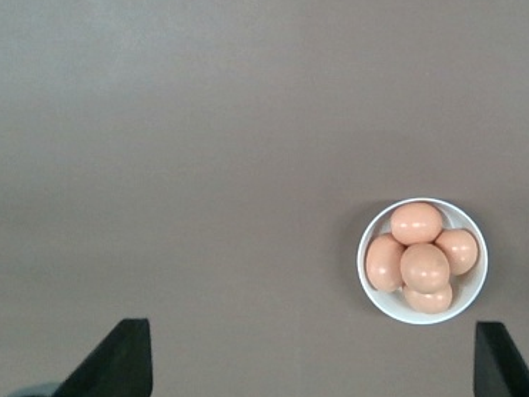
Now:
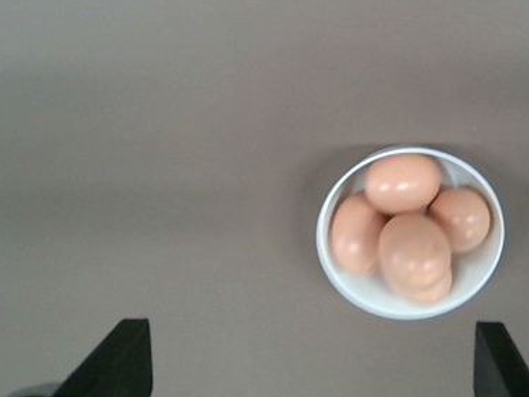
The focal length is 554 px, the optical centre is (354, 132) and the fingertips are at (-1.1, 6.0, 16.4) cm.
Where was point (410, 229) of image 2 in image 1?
[421, 252]
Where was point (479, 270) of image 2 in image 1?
[471, 289]
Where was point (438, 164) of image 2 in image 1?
[441, 213]
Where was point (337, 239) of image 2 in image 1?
[370, 265]
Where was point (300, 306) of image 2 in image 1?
[341, 325]
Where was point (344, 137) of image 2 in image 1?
[375, 195]
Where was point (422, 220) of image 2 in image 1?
[430, 247]
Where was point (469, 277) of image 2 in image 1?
[464, 294]
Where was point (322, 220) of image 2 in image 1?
[360, 252]
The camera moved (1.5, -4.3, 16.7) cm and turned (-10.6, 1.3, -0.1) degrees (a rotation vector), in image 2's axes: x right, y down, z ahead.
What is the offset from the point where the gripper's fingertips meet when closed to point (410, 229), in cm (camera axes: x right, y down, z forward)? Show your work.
In image 1: (421, 252)
Lens distortion: small
With the camera's turn undone = (421, 252) rotated by (10.6, -1.3, 0.1) degrees = (407, 148)
Shift in y = 148 - 229 = -81 px
Pixels from centre = 148 - 132 = 16 px
Depth = (focal length × move down - pixels from centre × move ahead) / shift = (554 × (-4.3) - 16 × 16.7) / (-81) = (-2382.2 - 267.2) / (-81) = -2649.4 / (-81) = 32.7 cm
Right of the camera = (x - centre x) × depth / focal length = (410 - 354) × 32.7 / 554 = 3.3 cm
Down from the camera = (y - centre y) × depth / focal length = (229 - 132) × 32.7 / 554 = 5.7 cm
Offset = (right, down, depth) - fingertips = (3.3, 5.7, 32.7) - (-1.1, 6.0, 16.4) = (4.4, -0.3, 16.3) cm
Is that point where the fingertips would close? no
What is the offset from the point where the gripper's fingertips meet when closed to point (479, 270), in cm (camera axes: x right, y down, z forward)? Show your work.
In image 1: (471, 289)
Lens distortion: small
With the camera's turn undone = (471, 289) rotated by (10.6, -1.3, 0.1) degrees = (454, 182)
Shift in y = 182 - 270 = -88 px
Pixels from centre = 182 - 132 = 50 px
Depth = (focal length × move down - pixels from centre × move ahead) / shift = (554 × (-4.3) - 50 × 16.7) / (-88) = (-2382.2 - 835) / (-88) = -3217.2 / (-88) = 36.6 cm
Right of the camera = (x - centre x) × depth / focal length = (479 - 354) × 36.6 / 554 = 8.3 cm
Down from the camera = (y - centre y) × depth / focal length = (270 - 132) × 36.6 / 554 = 9.1 cm
Offset = (right, down, depth) - fingertips = (8.3, 9.1, 36.6) - (-1.1, 6.0, 16.4) = (9.4, 3.1, 20.2) cm
Is that point where the fingertips would close? no
